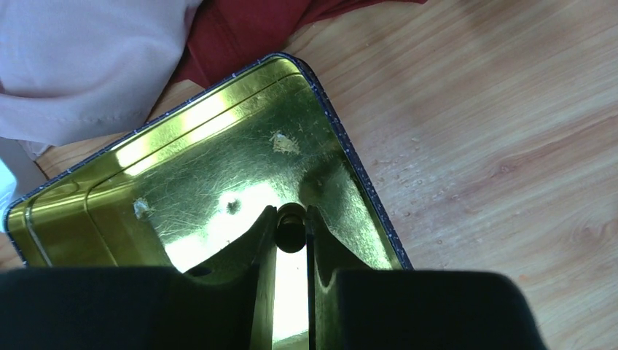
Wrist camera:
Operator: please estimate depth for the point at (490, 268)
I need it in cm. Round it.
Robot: 18 cm
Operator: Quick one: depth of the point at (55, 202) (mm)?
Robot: 168 mm
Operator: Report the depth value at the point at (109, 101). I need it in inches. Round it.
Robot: 6 in
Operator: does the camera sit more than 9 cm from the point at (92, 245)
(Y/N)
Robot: Y
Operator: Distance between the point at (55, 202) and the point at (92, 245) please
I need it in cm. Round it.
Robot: 3 cm
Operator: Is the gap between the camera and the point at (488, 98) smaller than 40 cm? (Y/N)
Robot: Y
